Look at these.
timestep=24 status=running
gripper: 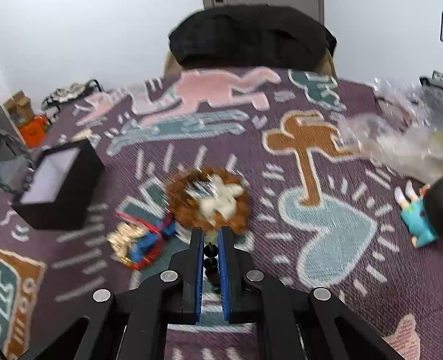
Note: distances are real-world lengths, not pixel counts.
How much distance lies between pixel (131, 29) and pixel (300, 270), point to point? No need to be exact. It's about 179 cm.
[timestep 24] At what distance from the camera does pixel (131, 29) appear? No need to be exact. Depth: 125 cm.
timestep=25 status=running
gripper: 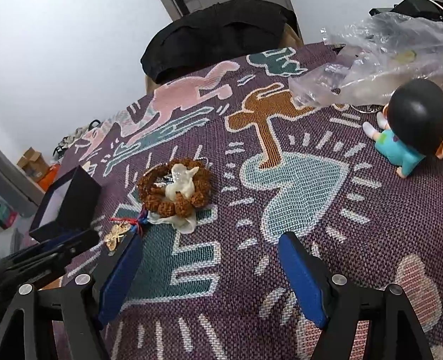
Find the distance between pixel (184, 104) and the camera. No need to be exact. 42 cm from the camera.
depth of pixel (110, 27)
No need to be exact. Looks like 119 cm.
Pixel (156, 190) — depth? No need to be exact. Its depth is about 22 cm.
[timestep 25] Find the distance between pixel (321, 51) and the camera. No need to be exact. Maybe 35 cm.
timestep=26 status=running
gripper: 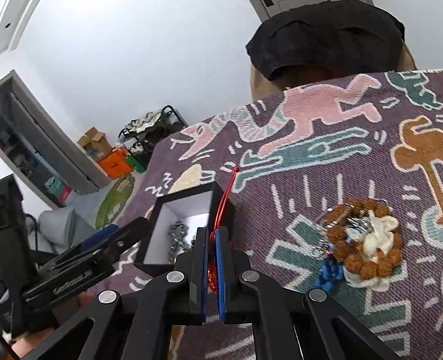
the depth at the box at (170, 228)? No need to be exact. Roughly 32 cm from the viewpoint.
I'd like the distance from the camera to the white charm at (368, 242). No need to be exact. The camera is 16 cm from the white charm at (368, 242).
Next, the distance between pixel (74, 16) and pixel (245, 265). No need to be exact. 227 cm
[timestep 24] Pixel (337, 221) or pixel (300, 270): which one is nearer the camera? Going with pixel (300, 270).
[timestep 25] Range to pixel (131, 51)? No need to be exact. Around 136 cm.
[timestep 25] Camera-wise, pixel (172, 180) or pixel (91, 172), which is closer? Pixel (172, 180), it seems.
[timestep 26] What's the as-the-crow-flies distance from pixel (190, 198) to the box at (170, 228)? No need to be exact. Around 6 cm, point to point.
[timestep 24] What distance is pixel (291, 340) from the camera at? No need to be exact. I'd estimate 5 cm.
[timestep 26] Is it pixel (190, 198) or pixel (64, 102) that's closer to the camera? Pixel (190, 198).
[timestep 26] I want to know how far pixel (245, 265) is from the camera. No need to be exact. The camera is 9 cm from pixel (245, 265).
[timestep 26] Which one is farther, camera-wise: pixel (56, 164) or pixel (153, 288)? It's pixel (56, 164).
